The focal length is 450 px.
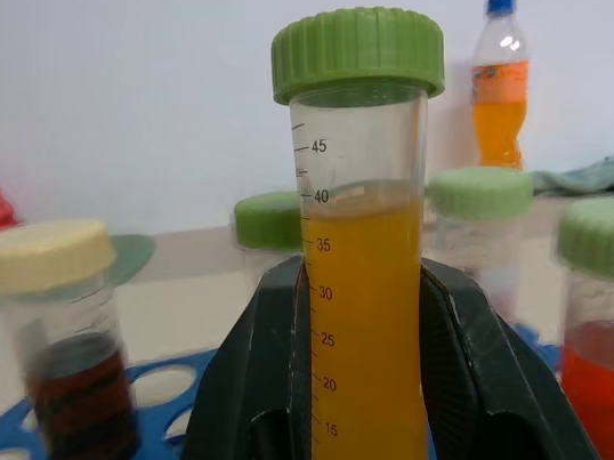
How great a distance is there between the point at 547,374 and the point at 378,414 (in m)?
0.04

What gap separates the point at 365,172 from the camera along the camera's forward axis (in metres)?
0.08

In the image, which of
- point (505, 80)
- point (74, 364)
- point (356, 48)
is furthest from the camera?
point (505, 80)

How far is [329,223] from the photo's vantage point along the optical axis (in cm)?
8.6

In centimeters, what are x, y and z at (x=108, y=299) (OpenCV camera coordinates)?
(-6.0, 2.1, 13.8)

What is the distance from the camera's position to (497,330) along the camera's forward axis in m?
0.07

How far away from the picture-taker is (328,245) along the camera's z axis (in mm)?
87

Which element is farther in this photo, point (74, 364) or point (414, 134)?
point (74, 364)

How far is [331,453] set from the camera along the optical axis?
0.09m

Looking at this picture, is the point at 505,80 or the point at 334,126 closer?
the point at 334,126

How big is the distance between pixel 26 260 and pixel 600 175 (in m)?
0.63

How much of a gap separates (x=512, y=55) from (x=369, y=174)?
19.64 inches

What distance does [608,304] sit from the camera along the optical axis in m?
0.10

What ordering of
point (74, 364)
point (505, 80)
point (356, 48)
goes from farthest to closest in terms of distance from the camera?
point (505, 80), point (74, 364), point (356, 48)

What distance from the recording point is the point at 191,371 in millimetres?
187

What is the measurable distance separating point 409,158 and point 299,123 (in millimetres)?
22

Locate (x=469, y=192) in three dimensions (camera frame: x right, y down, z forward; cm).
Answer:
(5.3, -1.2, 14.6)

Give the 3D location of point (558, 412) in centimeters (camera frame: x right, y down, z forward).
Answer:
(3.3, 2.4, 5.8)

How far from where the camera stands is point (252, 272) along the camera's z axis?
5.55 inches

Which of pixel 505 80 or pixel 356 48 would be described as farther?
pixel 505 80

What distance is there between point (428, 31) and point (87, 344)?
122mm

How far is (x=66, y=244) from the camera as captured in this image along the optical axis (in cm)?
12.4

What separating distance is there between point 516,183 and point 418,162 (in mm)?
79
